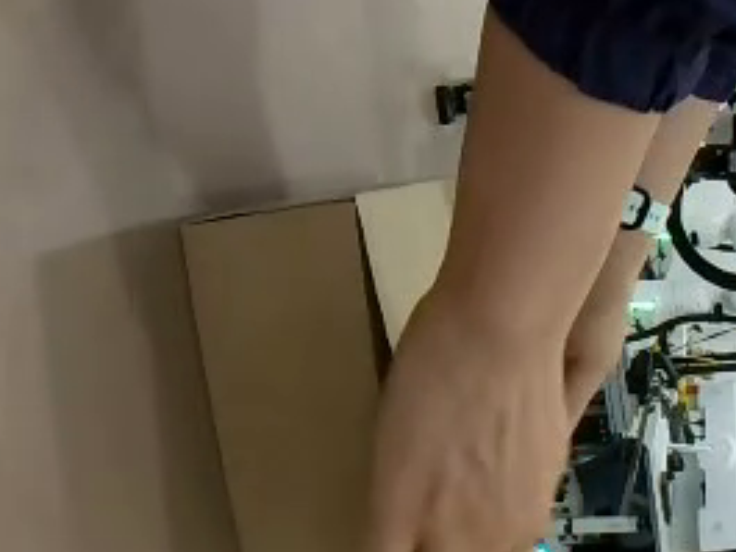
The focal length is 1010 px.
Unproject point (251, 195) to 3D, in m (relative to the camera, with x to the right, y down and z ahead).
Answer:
(-0.060, -0.041, 0.510)

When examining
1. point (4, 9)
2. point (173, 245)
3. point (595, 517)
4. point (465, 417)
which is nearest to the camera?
point (4, 9)

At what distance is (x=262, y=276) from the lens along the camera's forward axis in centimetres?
43.0

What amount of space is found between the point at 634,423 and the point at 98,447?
2.388 meters

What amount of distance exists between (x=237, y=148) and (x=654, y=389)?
7.910 feet

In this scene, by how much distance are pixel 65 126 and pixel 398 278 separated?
0.159 metres

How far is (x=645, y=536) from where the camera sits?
8.786 feet

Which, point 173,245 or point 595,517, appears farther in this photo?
point 595,517

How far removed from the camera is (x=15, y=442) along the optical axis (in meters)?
0.330

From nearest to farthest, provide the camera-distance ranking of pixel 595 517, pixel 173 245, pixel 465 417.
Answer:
pixel 465 417
pixel 173 245
pixel 595 517

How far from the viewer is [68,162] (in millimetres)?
374

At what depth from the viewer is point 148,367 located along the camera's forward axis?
16.17 inches

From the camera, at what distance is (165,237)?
0.435m

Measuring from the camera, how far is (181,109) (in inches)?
17.91

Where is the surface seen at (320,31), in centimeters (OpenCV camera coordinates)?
(-3.2, -15.0, 60.9)

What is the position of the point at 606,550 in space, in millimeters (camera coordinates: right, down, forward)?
(710, 820, 2871)

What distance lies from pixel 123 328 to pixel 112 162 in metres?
0.068

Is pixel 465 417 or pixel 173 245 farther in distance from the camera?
pixel 173 245

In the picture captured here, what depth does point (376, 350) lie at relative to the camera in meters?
0.421

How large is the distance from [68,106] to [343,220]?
0.120 metres

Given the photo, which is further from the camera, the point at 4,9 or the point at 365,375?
the point at 365,375

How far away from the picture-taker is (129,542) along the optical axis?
1.254 feet

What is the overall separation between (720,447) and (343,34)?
231.3 cm
